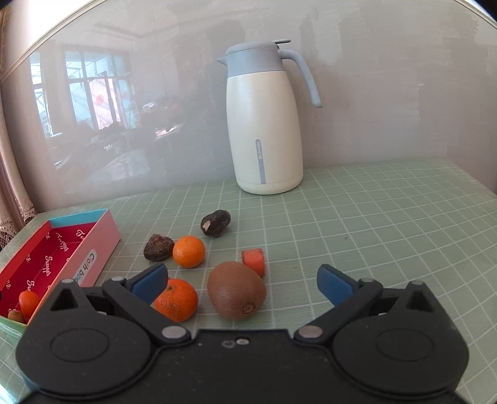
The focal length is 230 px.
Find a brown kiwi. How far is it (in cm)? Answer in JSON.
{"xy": [235, 289], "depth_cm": 17.7}
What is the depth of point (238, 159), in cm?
37.8
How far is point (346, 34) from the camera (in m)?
0.336
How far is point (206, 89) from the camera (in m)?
0.416
